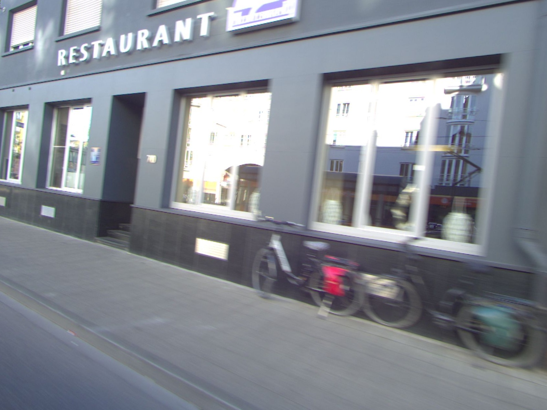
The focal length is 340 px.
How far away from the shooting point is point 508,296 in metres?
3.38

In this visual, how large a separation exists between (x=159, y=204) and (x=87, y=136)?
10.3 feet

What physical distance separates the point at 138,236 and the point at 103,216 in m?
1.55

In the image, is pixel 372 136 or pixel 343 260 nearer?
pixel 343 260

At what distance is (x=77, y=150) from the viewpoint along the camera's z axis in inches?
363

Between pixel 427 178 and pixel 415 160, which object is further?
pixel 415 160

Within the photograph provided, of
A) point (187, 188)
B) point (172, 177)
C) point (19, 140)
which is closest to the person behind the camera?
point (172, 177)

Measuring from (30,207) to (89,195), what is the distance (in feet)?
8.99

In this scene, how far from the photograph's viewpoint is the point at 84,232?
8.29 m

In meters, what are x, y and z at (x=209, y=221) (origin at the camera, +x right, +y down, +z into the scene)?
(-1.15, 0.29, 6.11)

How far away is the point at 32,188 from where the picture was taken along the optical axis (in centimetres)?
970

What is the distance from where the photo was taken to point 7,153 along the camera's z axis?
1201 centimetres

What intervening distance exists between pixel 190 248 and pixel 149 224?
1.25 metres

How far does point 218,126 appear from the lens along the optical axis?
8871mm

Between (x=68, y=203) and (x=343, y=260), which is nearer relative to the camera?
(x=343, y=260)

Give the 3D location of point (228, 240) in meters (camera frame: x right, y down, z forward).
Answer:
(-0.77, 0.58, 5.82)

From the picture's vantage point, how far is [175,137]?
7.04 metres

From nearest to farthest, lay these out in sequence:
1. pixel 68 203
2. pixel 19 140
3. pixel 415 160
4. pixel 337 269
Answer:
pixel 337 269, pixel 68 203, pixel 415 160, pixel 19 140

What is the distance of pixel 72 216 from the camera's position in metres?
8.63

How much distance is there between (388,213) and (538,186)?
12.7m

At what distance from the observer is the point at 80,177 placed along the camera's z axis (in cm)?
913

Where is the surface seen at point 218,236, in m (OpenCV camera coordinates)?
(-0.96, 0.54, 5.96)

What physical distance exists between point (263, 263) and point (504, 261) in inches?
125
